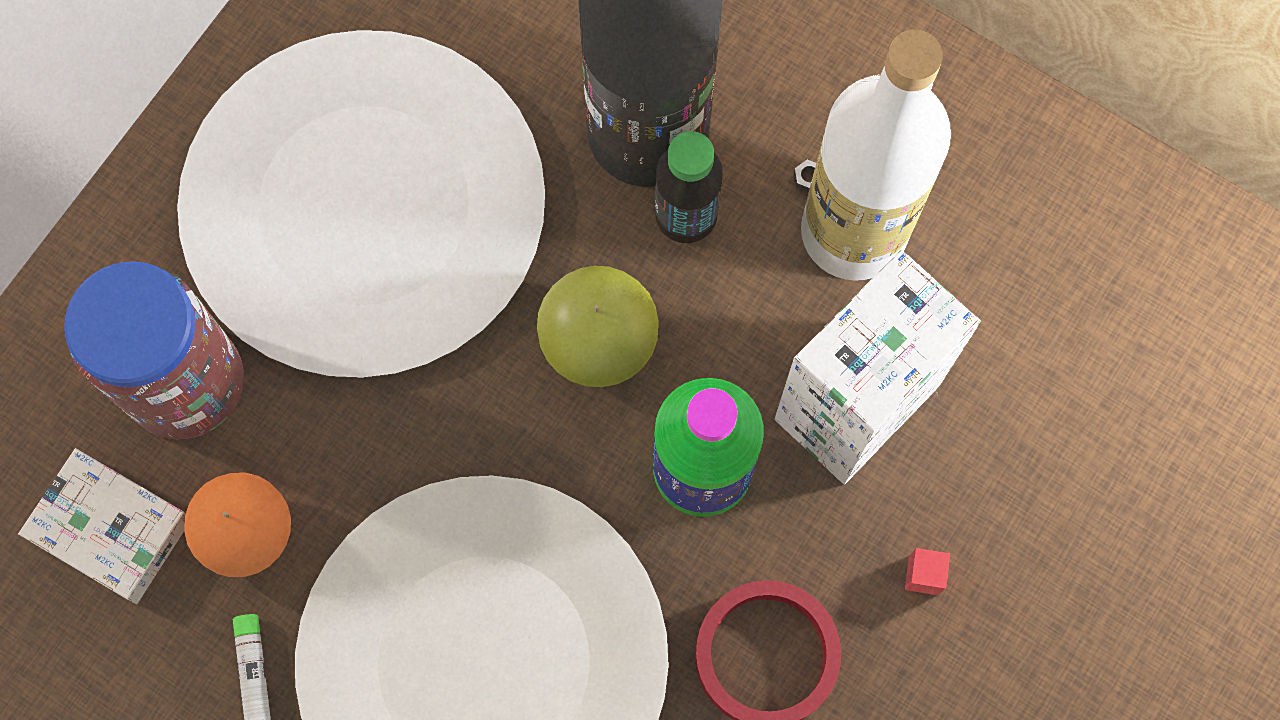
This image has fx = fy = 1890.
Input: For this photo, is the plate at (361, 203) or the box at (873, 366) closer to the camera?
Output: The box is closer to the camera.
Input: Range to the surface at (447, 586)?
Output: Somewhere near 1.3m.
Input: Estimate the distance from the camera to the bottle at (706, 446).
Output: Looks like 1.2m.
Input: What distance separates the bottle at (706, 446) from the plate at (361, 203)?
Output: Looks like 0.3m.
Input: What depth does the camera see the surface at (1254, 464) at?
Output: Roughly 1.3m from the viewpoint.
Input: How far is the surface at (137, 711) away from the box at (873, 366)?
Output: They're about 0.5m apart.
